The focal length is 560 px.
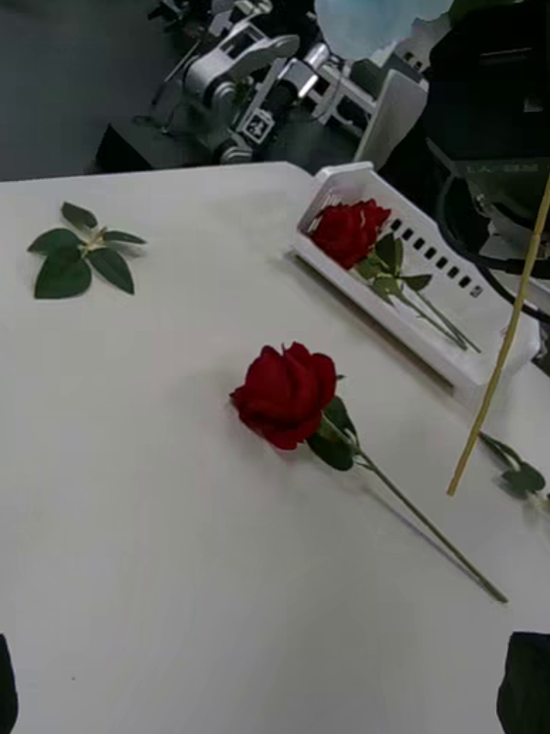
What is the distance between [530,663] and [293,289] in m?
0.635

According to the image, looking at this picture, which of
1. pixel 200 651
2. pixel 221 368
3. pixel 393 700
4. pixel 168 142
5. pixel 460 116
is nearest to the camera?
pixel 460 116

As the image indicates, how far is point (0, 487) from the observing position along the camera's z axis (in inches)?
12.24

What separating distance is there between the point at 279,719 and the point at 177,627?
77 mm

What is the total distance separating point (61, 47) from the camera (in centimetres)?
312.8

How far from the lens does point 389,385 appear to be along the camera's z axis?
67.5 cm

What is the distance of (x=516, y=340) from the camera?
0.784m

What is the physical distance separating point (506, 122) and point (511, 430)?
25.23 inches

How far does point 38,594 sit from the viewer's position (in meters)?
0.282

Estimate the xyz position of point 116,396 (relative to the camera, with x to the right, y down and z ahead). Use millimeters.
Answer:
(-118, 22, 411)

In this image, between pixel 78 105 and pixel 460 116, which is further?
pixel 78 105

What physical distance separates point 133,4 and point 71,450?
5.581 metres

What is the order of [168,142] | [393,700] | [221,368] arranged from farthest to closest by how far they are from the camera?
[168,142] → [221,368] → [393,700]

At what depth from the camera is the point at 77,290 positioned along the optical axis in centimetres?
46.8

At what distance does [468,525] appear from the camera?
0.556 m

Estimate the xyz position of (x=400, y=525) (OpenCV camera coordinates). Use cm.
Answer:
(11.2, 14.1, 49.4)

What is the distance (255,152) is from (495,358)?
70.36 inches

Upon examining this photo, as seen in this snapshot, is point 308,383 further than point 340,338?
No

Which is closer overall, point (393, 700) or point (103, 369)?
point (393, 700)

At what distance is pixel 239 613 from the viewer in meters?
0.341

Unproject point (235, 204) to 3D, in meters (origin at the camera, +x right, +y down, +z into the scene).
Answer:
(-0.058, -0.236, 0.808)

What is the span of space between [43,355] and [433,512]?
14.97 inches

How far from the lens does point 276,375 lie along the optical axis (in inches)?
17.75
